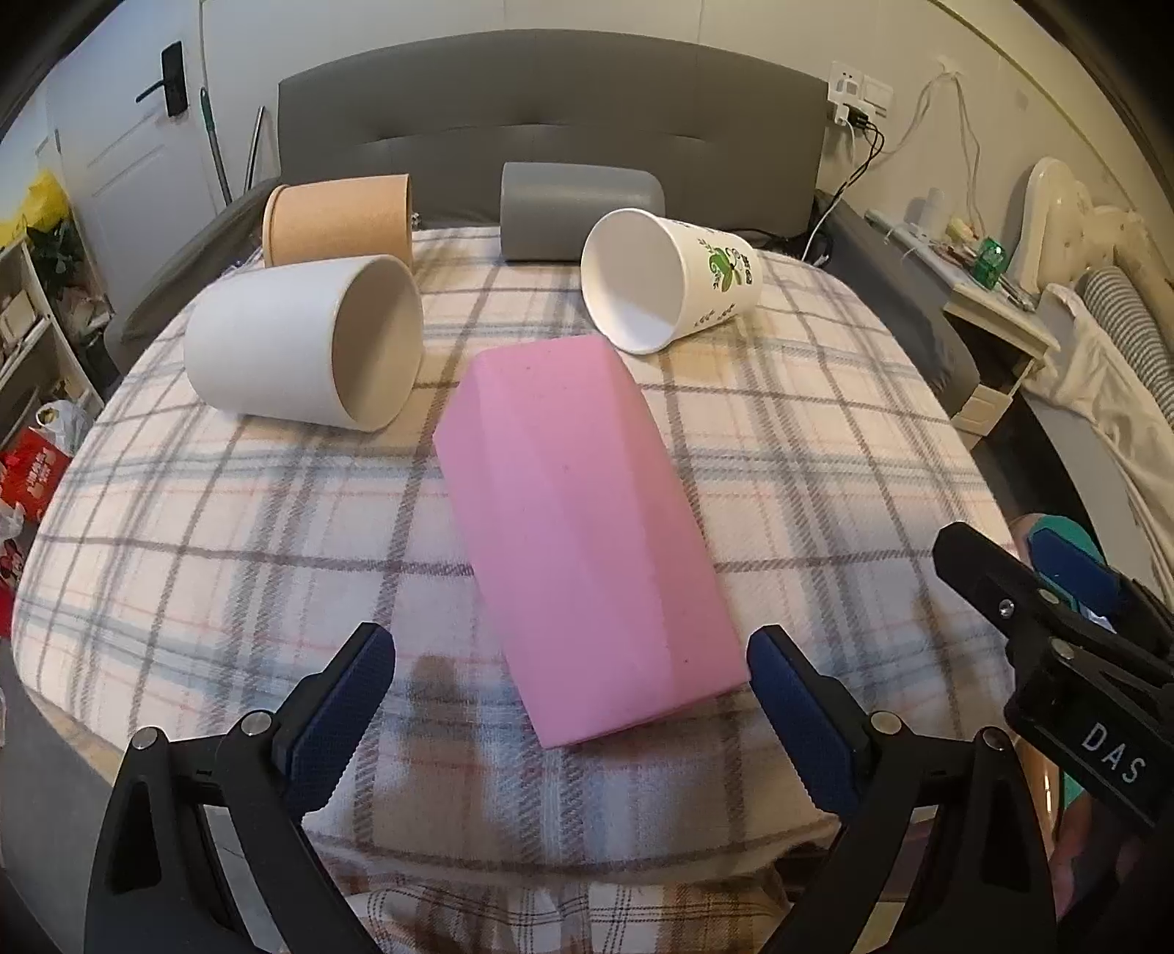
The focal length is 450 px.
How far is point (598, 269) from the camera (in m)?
0.213
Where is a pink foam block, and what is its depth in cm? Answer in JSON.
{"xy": [579, 514], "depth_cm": 10.4}
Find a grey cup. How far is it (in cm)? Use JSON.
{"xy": [579, 205], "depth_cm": 22.8}
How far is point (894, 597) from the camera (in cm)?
14.2
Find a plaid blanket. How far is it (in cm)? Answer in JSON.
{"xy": [807, 410], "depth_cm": 20.2}
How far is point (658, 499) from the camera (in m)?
0.109
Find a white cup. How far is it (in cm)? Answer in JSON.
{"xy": [301, 340], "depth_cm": 12.8}
